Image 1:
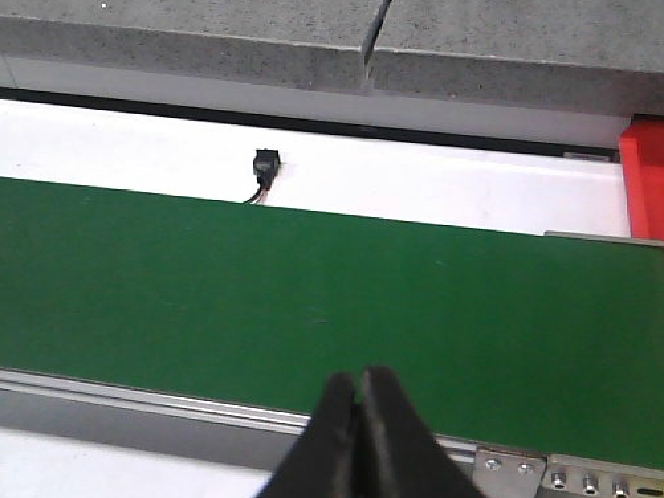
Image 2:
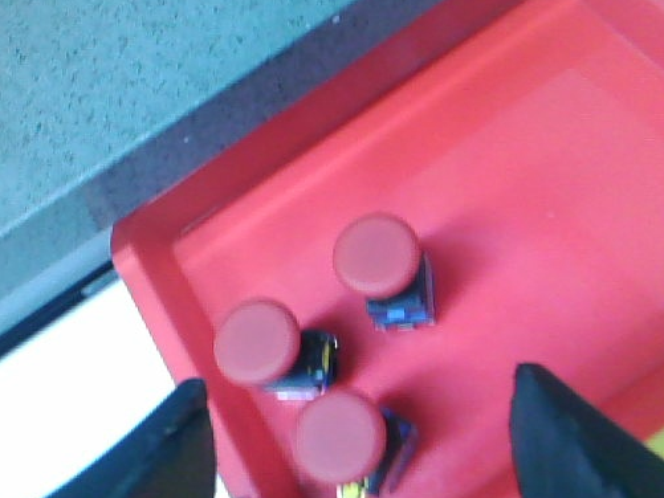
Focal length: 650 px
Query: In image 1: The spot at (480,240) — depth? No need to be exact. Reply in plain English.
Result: Around 41 centimetres.
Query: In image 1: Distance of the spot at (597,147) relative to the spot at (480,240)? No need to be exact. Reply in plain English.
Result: Close to 22 centimetres.
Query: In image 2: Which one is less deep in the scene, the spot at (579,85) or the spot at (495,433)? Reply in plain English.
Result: That would be the spot at (495,433).
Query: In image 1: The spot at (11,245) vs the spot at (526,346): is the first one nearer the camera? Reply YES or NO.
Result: NO
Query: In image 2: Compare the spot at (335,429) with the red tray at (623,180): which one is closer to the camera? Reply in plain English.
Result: The spot at (335,429).
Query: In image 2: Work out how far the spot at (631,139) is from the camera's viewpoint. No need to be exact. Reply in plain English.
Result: Its depth is about 34 centimetres.
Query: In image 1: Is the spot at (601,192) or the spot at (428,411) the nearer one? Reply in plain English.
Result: Should be the spot at (428,411).
